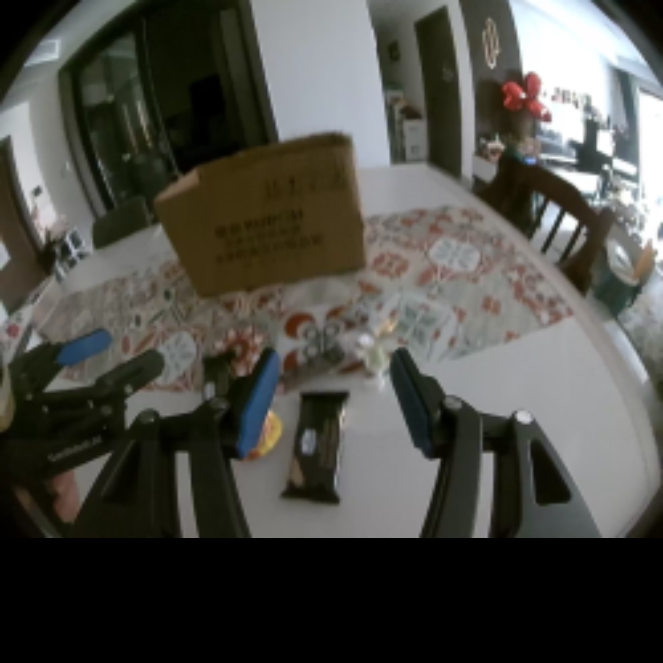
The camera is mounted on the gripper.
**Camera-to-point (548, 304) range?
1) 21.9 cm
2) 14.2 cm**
1) 21.9 cm

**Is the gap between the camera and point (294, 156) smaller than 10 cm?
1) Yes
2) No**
2) No

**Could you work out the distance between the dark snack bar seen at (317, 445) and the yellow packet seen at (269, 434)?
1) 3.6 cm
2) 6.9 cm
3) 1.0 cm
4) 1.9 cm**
1) 3.6 cm

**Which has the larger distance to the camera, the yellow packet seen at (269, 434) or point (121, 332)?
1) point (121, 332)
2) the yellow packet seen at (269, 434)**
1) point (121, 332)

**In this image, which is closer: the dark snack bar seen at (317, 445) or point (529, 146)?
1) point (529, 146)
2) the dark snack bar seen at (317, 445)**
2) the dark snack bar seen at (317, 445)

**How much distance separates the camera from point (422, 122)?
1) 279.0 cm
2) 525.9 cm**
1) 279.0 cm

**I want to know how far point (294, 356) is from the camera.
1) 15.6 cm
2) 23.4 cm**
2) 23.4 cm

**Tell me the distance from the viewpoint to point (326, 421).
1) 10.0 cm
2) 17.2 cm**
2) 17.2 cm

